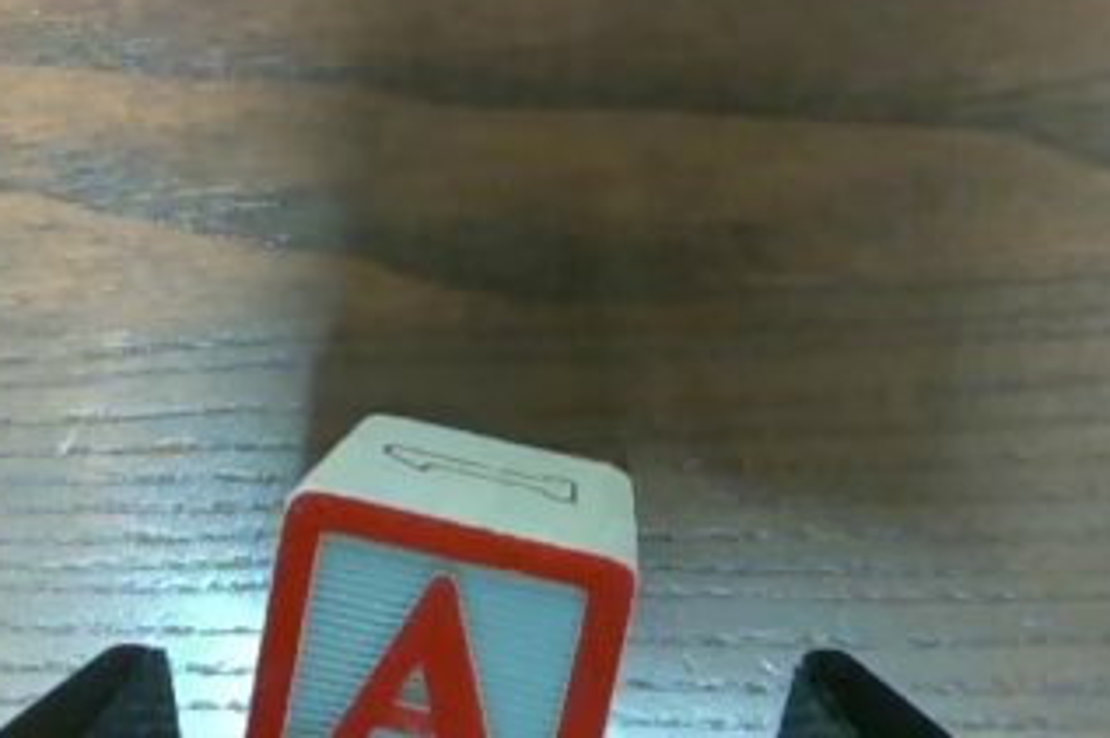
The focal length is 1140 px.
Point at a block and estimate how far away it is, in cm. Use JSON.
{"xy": [453, 564], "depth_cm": 8.7}
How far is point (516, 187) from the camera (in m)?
0.12
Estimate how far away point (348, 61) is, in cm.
12.0
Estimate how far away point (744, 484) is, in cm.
12.0
